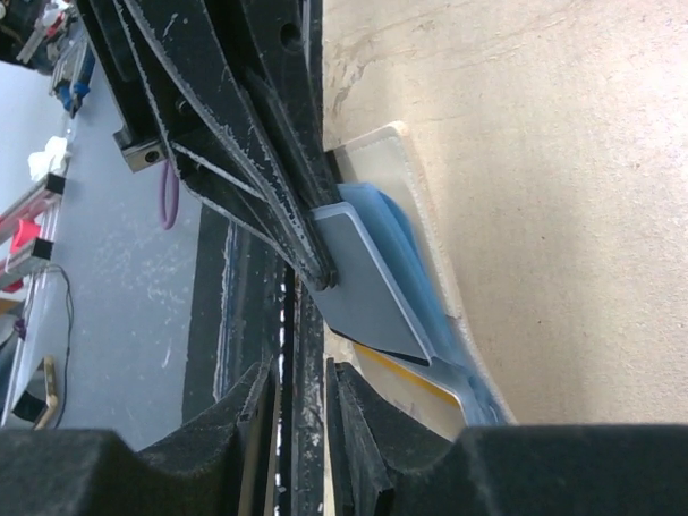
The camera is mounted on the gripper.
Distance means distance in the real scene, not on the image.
Between the spot at (86, 74) and the spot at (667, 186), the distance is 0.824 meters.
Between the spot at (86, 74) and the spot at (667, 186), the more distant from the lens is the spot at (86, 74).
Seen from the camera, the spot at (357, 83) lies at a depth of 0.356 meters.
Measured from the camera, the spot at (25, 129) is 2.115 meters away.
